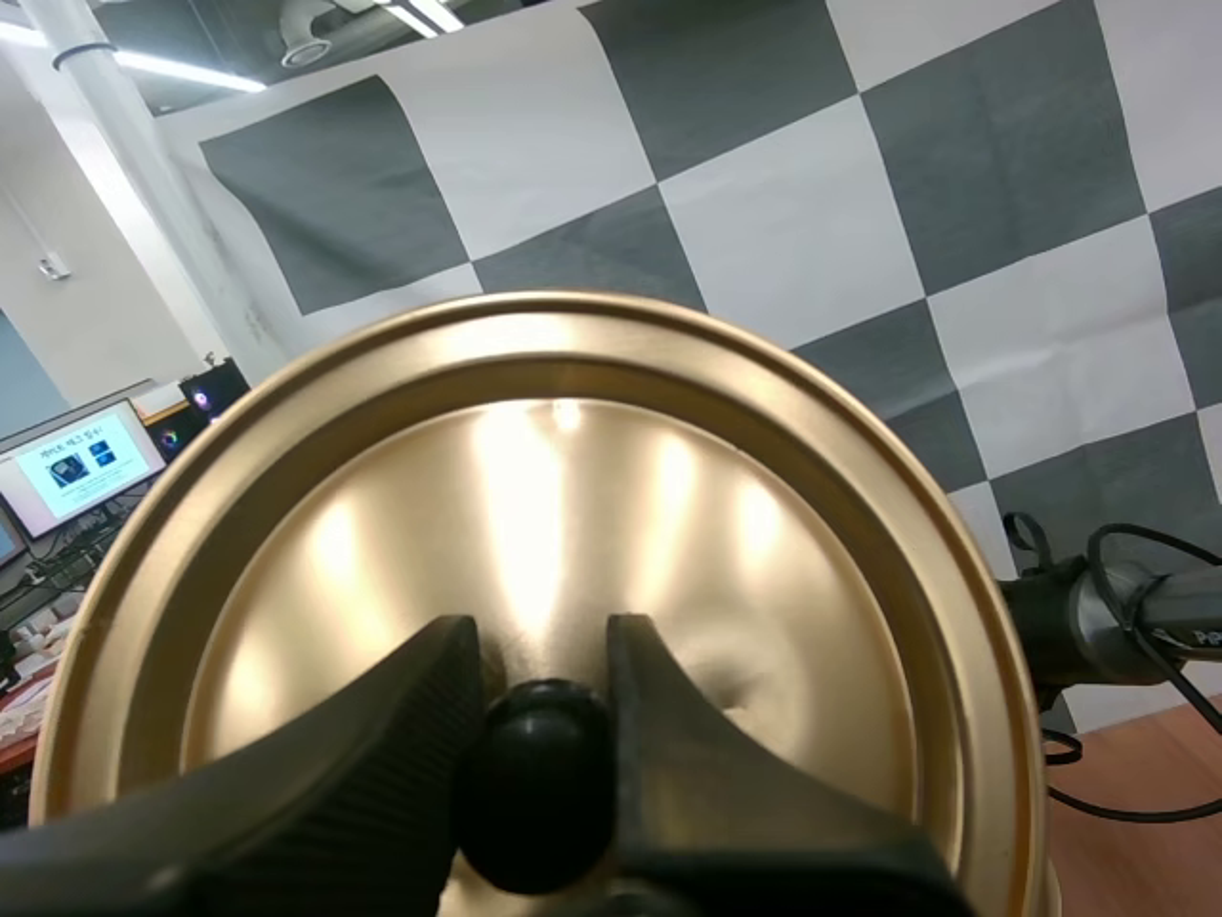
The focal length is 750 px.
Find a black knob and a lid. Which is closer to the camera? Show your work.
Black knob: at (537, 778), depth ≈ 11.1 cm
Lid: at (531, 463), depth ≈ 14.8 cm
Comparison: 11.1 < 14.8
Closer to the camera: black knob
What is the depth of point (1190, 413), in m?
0.560
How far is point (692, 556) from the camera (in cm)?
14.6
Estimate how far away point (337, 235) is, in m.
0.588
